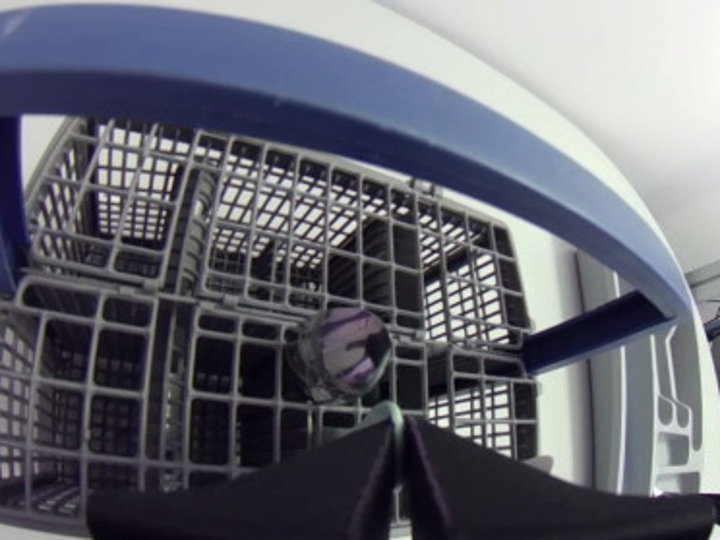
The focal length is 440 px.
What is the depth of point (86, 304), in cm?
11.1
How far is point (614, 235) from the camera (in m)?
0.083
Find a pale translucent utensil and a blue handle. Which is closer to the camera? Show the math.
Pale translucent utensil: at (345, 357), depth ≈ 12.1 cm
Blue handle: at (378, 117), depth ≈ 5.4 cm
Depths: 5.4 < 12.1
Answer: blue handle
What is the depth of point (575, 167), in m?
0.080
